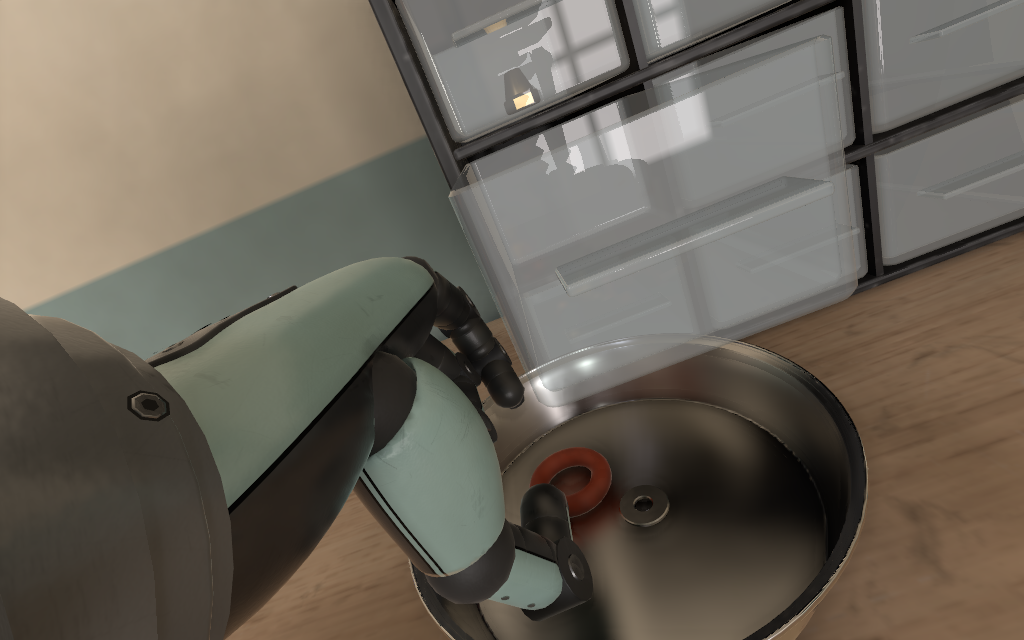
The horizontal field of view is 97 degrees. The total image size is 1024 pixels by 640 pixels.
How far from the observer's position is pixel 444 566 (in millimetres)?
97

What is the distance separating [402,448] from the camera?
0.085 metres

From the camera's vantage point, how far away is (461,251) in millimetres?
412

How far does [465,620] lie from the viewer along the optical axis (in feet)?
0.451

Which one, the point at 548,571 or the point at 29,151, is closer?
the point at 548,571

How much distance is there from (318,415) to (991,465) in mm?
203

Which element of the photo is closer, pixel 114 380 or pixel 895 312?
pixel 114 380

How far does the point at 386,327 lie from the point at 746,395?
15.4cm

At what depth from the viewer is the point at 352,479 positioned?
0.241 ft

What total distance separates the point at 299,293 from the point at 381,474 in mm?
40

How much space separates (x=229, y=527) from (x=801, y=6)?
10.66 inches

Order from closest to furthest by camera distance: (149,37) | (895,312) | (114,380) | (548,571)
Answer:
(114,380) < (548,571) < (895,312) < (149,37)

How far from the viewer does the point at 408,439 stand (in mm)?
86

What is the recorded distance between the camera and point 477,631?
0.449 feet

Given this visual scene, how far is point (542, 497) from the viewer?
0.143 metres

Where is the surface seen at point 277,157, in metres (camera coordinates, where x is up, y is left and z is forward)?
(0.134, 0.193, 0.374)

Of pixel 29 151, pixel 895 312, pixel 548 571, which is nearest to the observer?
pixel 548 571

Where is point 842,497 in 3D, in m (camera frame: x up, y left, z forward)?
(-0.049, -0.090, 0.124)

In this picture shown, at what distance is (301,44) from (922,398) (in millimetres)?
435

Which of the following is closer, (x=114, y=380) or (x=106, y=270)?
(x=114, y=380)

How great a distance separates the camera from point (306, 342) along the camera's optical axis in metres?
0.076

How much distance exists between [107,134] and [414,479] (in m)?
0.443

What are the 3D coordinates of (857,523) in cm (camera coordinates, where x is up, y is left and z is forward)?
(-4.7, -8.0, 10.6)
